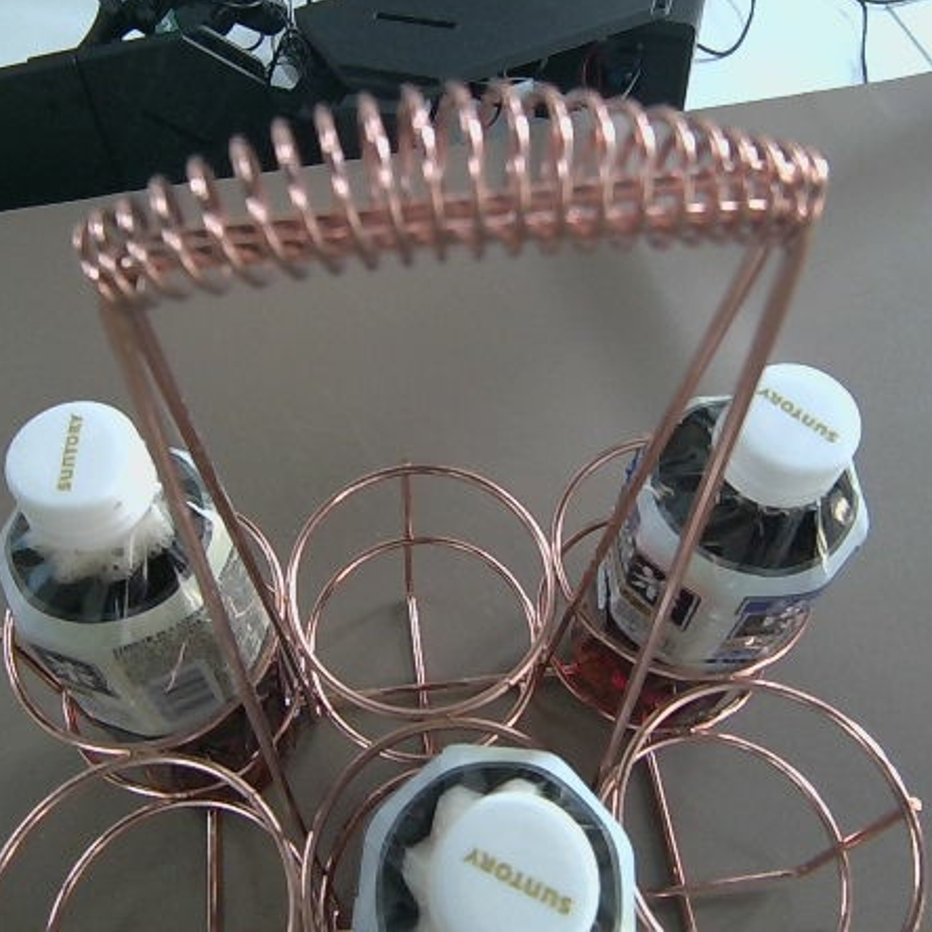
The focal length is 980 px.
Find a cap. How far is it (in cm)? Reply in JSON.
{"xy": [82, 481], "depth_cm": 21.7}
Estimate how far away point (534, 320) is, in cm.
51.7
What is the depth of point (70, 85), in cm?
57.2
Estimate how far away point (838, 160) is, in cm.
58.4
